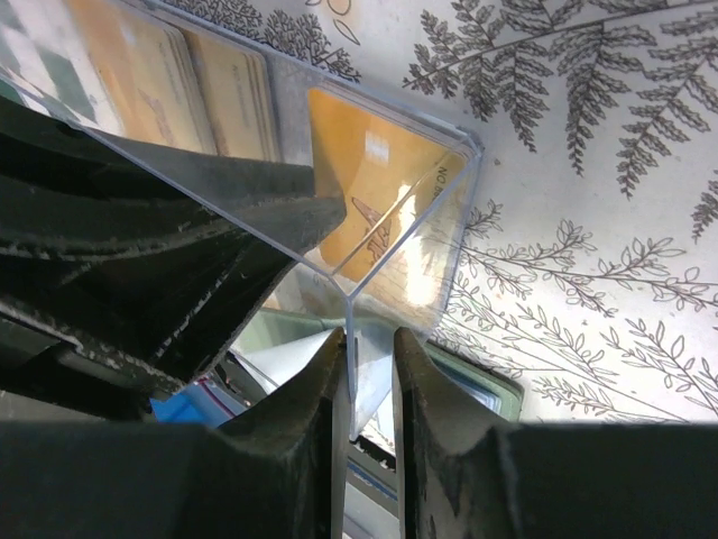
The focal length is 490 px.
[request] Point (175,74) or point (535,102), farther from camera? Tell me briefly.
[reply] Out of point (175,74) and point (535,102), the one further from the camera is point (175,74).
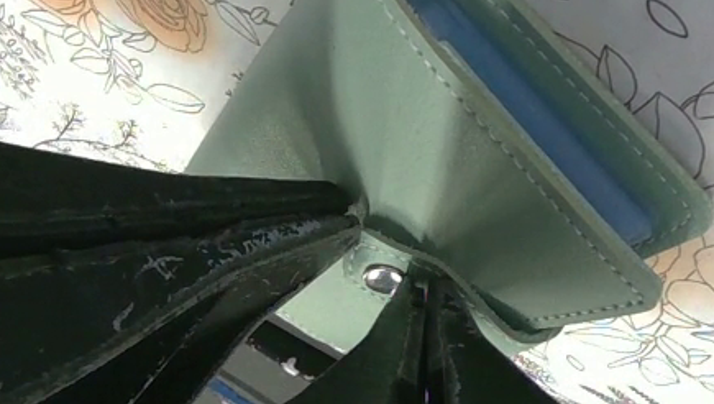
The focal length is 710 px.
[request] Point (499,227) or point (204,153), farther from camera? Tell me briefly.
[reply] Out of point (499,227) and point (204,153), the one further from the camera is point (204,153).
